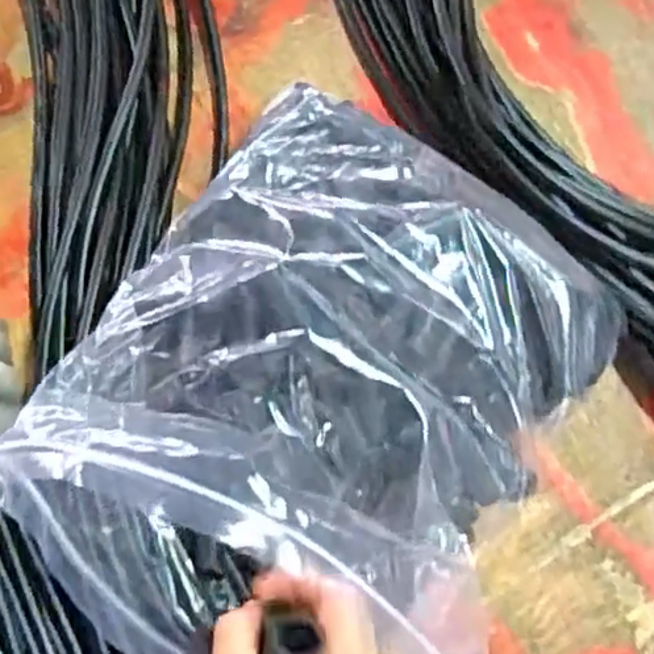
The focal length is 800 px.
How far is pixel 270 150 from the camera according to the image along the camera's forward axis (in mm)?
483

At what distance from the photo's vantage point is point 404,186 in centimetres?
46.8

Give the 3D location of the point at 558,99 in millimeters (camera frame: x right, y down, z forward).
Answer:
(174, -172, 584)

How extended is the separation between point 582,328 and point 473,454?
0.324ft

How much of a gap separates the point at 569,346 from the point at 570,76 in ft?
0.810

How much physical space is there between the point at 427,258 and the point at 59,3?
1.224ft

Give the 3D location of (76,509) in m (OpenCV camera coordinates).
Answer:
(-0.129, 0.091, 0.426)

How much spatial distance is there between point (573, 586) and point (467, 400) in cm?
16.0

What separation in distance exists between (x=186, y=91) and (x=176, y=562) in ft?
1.060

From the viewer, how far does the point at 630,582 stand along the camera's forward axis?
51.9cm

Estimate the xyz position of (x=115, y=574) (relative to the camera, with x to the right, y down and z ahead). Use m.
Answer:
(-0.111, 0.125, 0.438)

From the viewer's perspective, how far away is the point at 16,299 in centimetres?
53.2

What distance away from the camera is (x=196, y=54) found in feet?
1.908

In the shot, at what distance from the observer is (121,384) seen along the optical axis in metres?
0.411

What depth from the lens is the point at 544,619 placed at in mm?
513

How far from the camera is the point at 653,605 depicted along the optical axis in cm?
51.7

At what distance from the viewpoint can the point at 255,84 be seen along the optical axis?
1.887 ft

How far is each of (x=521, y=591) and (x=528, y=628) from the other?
19 mm
